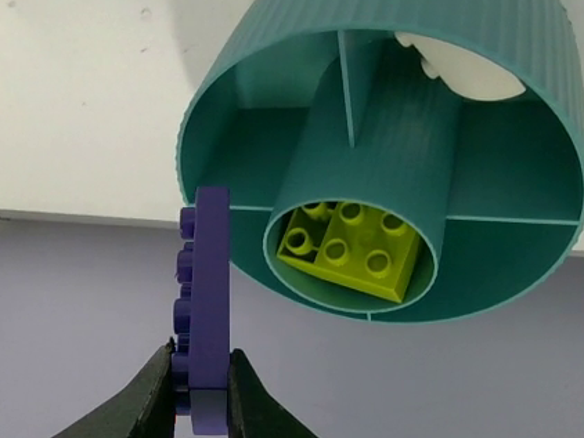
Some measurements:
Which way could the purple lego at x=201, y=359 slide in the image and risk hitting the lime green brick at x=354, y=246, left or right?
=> right
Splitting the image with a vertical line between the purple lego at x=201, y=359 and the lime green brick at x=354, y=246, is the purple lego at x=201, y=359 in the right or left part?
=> left
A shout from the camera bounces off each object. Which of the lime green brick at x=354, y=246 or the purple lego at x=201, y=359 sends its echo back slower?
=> the lime green brick
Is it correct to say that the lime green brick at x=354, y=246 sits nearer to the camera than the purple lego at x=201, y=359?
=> no
